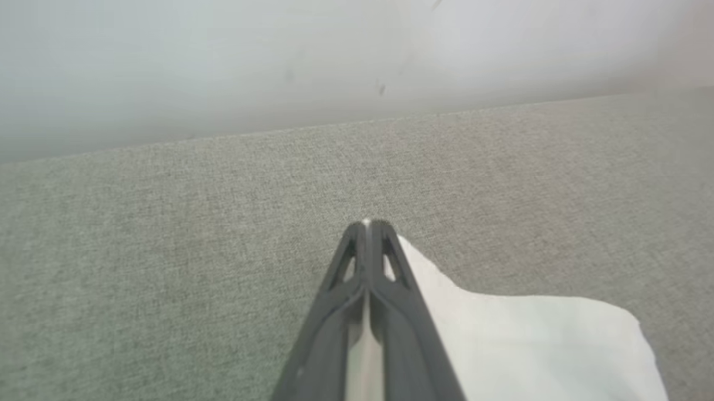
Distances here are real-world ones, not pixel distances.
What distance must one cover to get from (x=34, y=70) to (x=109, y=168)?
0.16 metres

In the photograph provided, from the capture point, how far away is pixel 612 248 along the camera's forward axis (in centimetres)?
19.3

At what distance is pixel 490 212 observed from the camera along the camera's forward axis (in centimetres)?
19.0

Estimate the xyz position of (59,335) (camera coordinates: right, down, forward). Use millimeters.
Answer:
(-93, 42, 114)

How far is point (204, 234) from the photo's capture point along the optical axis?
0.489ft

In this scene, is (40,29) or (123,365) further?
(40,29)

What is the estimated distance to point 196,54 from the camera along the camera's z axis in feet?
0.93

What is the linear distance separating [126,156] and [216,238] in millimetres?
63

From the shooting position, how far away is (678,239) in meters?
0.20

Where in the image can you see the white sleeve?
(546, 361)

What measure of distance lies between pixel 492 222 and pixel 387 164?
0.06 meters

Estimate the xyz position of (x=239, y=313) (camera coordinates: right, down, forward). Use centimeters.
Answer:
(-4.1, 4.0, 13.0)

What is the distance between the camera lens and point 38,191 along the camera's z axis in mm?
148

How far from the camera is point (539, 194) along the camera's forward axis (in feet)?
0.68

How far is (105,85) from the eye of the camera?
0.28m

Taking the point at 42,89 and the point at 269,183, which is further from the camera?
the point at 42,89

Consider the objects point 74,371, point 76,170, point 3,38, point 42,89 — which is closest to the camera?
point 74,371

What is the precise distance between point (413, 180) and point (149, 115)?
0.23 metres
